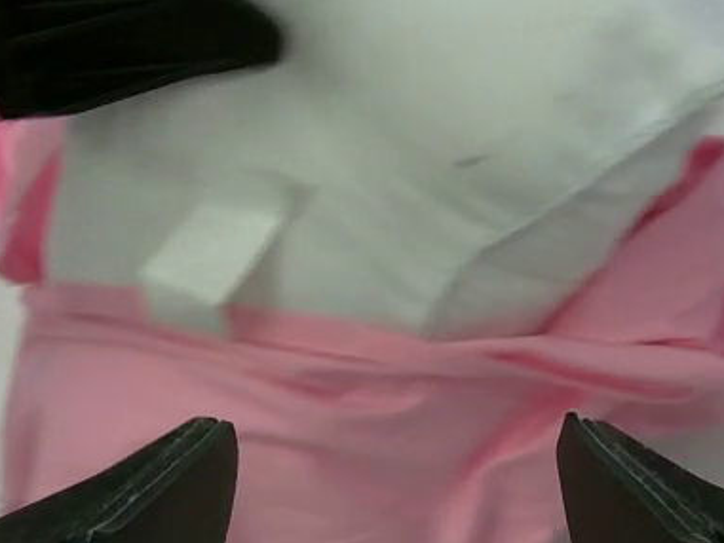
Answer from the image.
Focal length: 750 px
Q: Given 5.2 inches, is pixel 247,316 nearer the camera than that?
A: No.
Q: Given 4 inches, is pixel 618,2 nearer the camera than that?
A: No.
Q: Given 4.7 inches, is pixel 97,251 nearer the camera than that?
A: No.
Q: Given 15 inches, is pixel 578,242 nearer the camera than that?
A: Yes.
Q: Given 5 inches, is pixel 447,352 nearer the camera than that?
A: No.
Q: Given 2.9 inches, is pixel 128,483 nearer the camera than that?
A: No.
